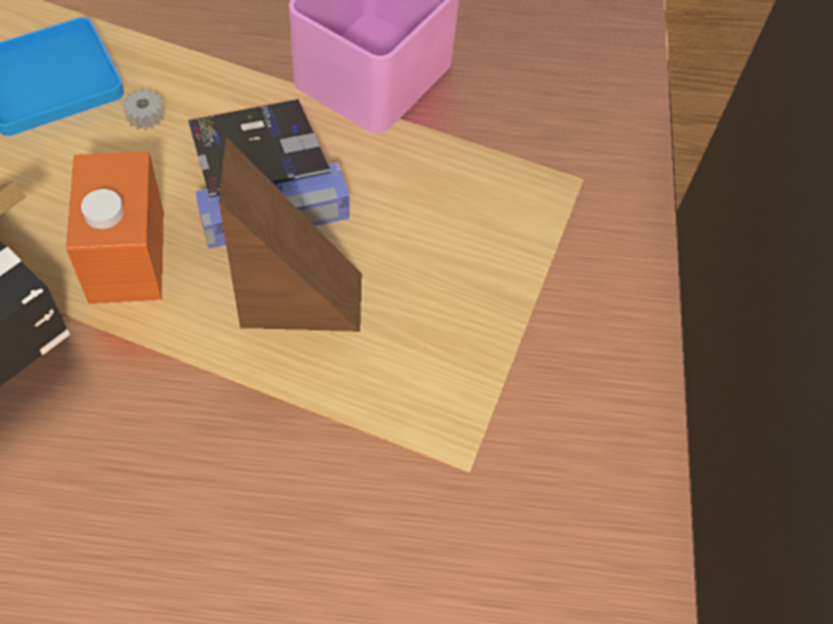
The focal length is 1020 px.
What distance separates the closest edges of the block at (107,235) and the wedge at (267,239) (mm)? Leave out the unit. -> 58
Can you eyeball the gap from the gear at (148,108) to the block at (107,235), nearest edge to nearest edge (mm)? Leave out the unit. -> 81
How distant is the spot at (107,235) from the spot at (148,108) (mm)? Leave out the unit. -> 173
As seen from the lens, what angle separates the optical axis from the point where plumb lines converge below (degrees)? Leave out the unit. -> 31
